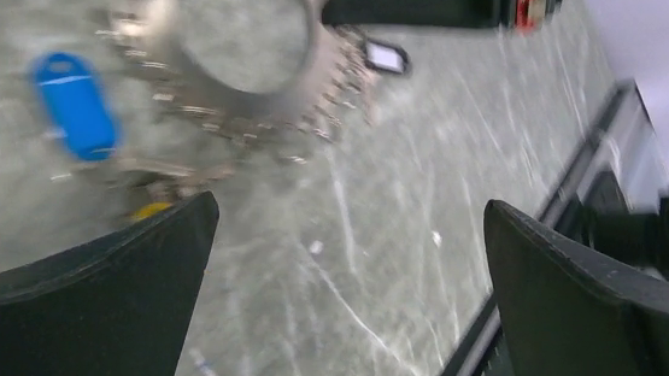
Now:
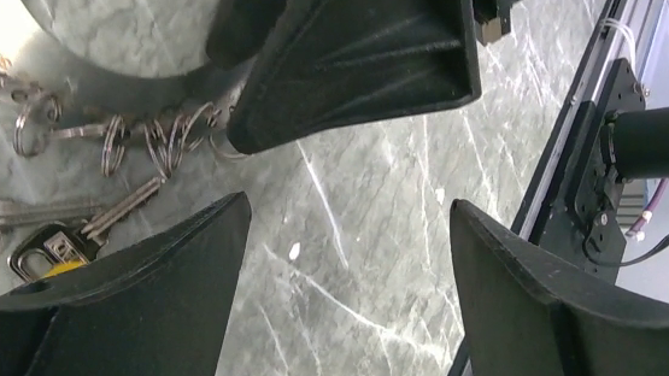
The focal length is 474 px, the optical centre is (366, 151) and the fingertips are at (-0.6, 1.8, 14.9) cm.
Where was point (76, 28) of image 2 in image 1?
[200, 47]
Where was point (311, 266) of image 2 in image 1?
[327, 264]
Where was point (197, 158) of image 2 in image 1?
[261, 155]
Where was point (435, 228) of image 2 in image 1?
[429, 262]
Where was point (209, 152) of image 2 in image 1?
[270, 152]
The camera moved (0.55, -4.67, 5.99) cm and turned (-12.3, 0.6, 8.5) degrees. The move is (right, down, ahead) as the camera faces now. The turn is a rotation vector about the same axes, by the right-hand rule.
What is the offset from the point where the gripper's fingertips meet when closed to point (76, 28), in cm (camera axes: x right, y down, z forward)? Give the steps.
Same point in image 1: (200, 47)
Lens distortion: small
Without the rotation = (200, 47) rotated by (12.3, -0.6, -8.5) degrees = (160, -38)
Shift in x = 160 - 76 = 84 px
Pixels from centre = 160 - 366 = -206 px
Depth = (focal length × move right - pixels from centre × move ahead) / shift = (474 × 0.55 - (-206) × 5.99) / 84 = (260.7 - (-1233.94)) / 84 = 1494.64 / 84 = 17.8 cm
Right of the camera ≈ -11.1 cm
Down from the camera ≈ -4.7 cm
From the fingertips = (right, down, depth) - fingertips = (-11.1, -4.7, 17.8) - (-0.6, 1.8, 14.9) = (-10.5, -6.5, 2.9) cm
If I closed now, would that point be between the fingertips? no
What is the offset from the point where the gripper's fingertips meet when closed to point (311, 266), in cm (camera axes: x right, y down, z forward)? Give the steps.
Same point in image 1: (327, 264)
Lens distortion: small
Without the rotation = (327, 264) rotated by (12.3, -0.6, -8.5) degrees = (332, 165)
Shift in y = 165 - 266 = -101 px
Pixels from centre = 165 - 151 = 14 px
Depth = (focal length × move down - pixels from centre × move ahead) / shift = (474 × (-4.67) - 14 × 5.99) / (-101) = (-2213.58 - 83.86) / (-101) = -2297.44 / (-101) = 22.7 cm
Right of the camera = (x - centre x) × depth / focal length = (311 - 366) × 22.7 / 474 = -2.6 cm
Down from the camera = (y - centre y) × depth / focal length = (266 - 151) × 22.7 / 474 = 5.5 cm
From the fingertips = (right, down, depth) - fingertips = (-2.6, 5.5, 22.7) - (-0.6, 1.8, 14.9) = (-2.0, 3.7, 7.8) cm
If I closed now, would that point be between the fingertips? no
